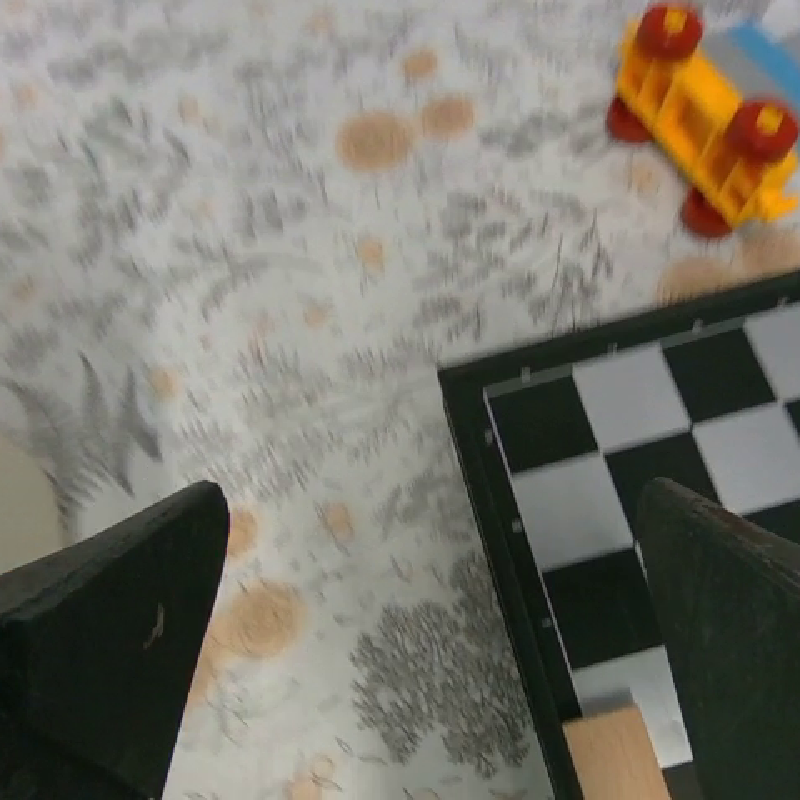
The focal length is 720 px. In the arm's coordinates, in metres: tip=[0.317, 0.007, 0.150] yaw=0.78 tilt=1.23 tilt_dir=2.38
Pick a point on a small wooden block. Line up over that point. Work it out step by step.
Small wooden block: pixel (614, 754)
Where the gripper would land: (467, 585)
Gap right in the picture ≈ 0.048 m
Gap up in the picture ≈ -0.058 m
Picture right, in the arm's axes = (cos(yaw), sin(yaw)) = (cos(0.78), sin(0.78)) = (0.711, 0.703)
Picture up, in the arm's axes = (-sin(yaw), cos(yaw)) = (-0.703, 0.711)
Move = gap right · picture right + gap up · picture up = 0.048 · (0.711, 0.703) + (-0.058) · (-0.703, 0.711) = (0.075, -0.007) m
Target = tip + move = (0.317, 0.007) + (0.075, -0.007) = (0.392, 0.000) m
Distance to move = √(0.075² + (-0.007)²) = 0.075 m
Already lined up (within 0.02 m)? 0.075 ≥ 0.02, so no
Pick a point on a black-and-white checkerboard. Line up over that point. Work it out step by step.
Black-and-white checkerboard: pixel (722, 434)
Where the gripper would land: (467, 585)
Gap right in the picture ≈ 0.098 m
Gap up in the picture ≈ 0.049 m
Picture right, in the arm's axes = (cos(yaw), sin(yaw)) = (cos(0.78), sin(0.78)) = (0.711, 0.703)
Picture up, in the arm's axes = (-sin(yaw), cos(yaw)) = (-0.703, 0.711)
Move = gap right · picture right + gap up · picture up = 0.098 · (0.711, 0.703) + 0.049 · (-0.703, 0.711) = (0.035, 0.104) m
Target = tip + move = (0.317, 0.007) + (0.035, 0.104) = (0.352, 0.111) m
Distance to move = √(0.035² + 0.104²) = 0.110 m
Already lined up (within 0.02 m)? 0.110 ≥ 0.02, so no
